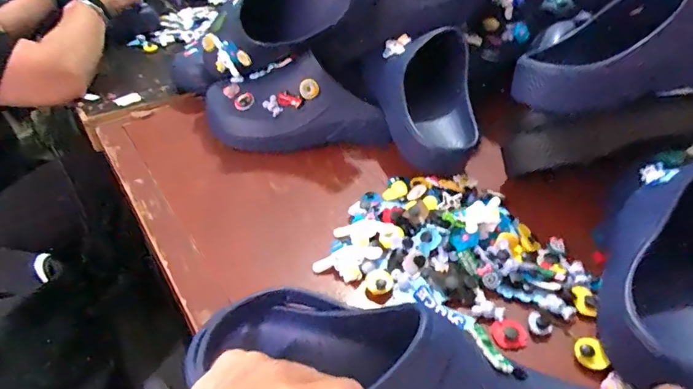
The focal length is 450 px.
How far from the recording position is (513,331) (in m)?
0.350

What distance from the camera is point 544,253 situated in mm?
418

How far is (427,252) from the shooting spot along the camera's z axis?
407 mm

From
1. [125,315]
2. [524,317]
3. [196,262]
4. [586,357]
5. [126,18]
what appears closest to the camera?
[586,357]

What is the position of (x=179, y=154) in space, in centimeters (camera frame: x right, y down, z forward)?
(-22.0, -5.2, 59.3)

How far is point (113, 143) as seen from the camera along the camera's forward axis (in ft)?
2.065

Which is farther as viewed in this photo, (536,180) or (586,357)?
(536,180)

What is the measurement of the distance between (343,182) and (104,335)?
0.413m

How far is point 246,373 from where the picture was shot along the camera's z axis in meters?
0.237

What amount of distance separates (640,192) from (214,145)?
1.566 ft

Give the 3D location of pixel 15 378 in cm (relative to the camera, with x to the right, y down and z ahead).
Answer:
(-42.9, 23.9, 58.3)

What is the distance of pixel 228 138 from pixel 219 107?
0.044m

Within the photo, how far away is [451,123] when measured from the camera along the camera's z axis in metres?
0.543

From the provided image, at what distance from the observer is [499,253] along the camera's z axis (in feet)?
1.300

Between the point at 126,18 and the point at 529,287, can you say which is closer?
the point at 529,287

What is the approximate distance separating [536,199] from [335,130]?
0.832 feet

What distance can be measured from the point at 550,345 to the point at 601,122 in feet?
0.771

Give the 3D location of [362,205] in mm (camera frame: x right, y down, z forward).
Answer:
(17, 12, 475)

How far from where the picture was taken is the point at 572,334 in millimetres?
356

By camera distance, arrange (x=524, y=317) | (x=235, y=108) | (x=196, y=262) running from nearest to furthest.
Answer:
(x=524, y=317) → (x=196, y=262) → (x=235, y=108)

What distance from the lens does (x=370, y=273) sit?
0.403 metres

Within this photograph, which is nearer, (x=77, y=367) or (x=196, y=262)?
(x=196, y=262)

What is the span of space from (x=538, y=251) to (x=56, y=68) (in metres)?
0.700
